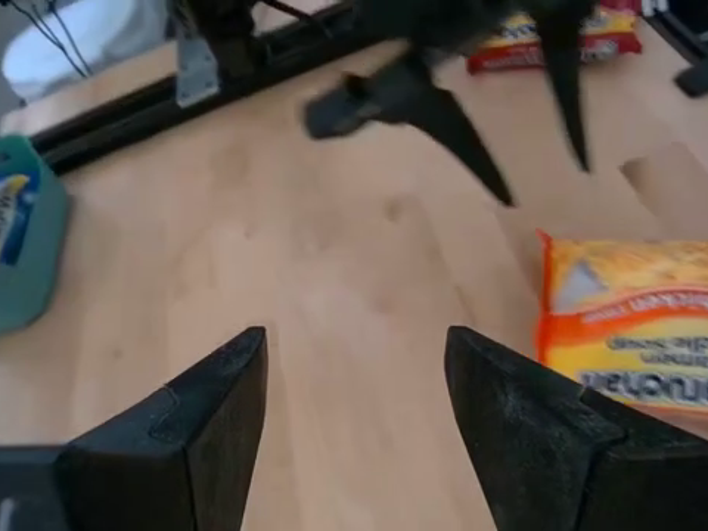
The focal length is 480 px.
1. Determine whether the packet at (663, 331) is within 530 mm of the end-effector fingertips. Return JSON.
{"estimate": true}
